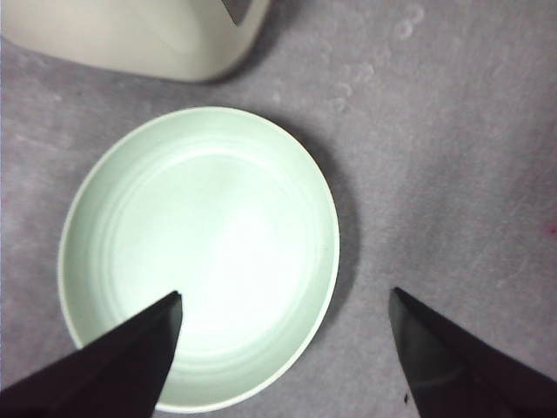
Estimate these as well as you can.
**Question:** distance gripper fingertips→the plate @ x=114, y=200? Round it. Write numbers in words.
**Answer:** twenty-two centimetres

